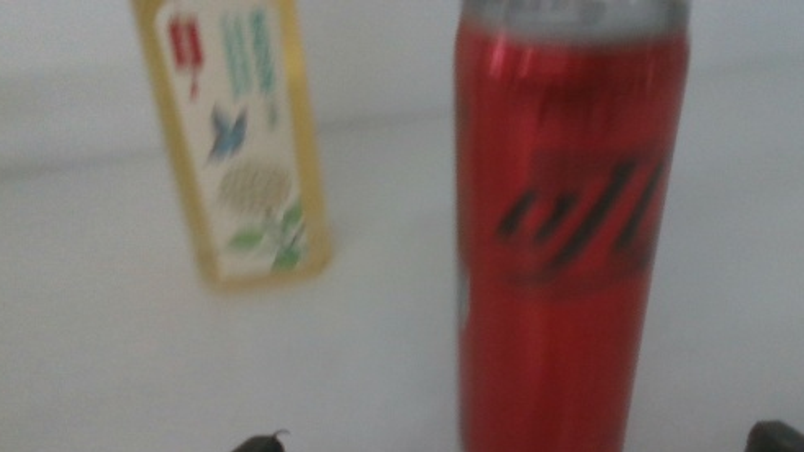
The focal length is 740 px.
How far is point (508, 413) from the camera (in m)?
0.219
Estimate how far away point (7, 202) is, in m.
0.408
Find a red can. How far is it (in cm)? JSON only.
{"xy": [570, 246], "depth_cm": 17.9}
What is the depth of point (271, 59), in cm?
28.7
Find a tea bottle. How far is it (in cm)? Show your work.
Position in the image: (246, 140)
Endpoints: (167, 149), (314, 124)
Apparent size = √((314 - 167)² + (149 - 124)²) = 149 px
Real size ≈ 5.9 cm
Depth = focal length × real size / apparent size = 740 × 5.9 / 149 = 29.3 cm
